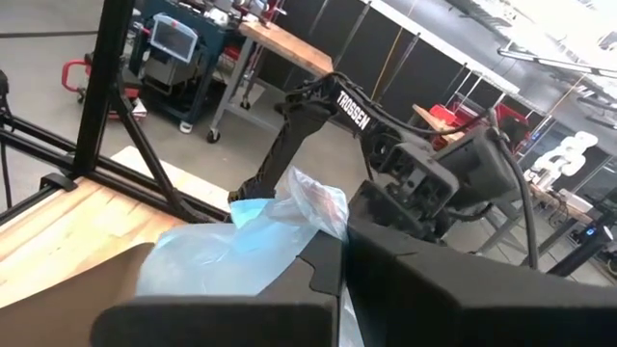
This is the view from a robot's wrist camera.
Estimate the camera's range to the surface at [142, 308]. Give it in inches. 1.5 in
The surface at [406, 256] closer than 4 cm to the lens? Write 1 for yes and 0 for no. 0
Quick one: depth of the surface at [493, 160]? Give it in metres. 0.283 m
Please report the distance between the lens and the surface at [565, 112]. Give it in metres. 4.580 m
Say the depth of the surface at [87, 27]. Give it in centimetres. 335.3 cm
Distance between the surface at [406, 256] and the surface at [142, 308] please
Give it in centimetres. 4.7 cm
